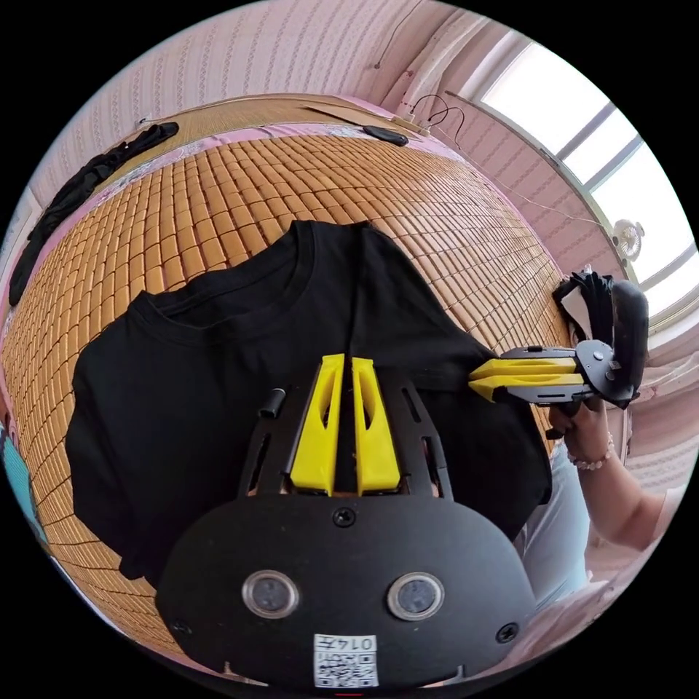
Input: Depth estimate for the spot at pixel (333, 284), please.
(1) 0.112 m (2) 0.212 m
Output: (2)
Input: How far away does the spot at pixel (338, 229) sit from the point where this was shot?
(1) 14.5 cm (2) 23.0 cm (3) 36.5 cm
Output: (2)
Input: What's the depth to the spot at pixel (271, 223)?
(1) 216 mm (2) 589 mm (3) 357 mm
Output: (1)
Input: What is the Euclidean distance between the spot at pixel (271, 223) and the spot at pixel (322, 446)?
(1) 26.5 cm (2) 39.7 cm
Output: (1)
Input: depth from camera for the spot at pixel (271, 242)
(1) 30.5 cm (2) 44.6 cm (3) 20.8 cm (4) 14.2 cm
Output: (3)
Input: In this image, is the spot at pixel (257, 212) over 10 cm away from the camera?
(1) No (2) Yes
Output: (2)
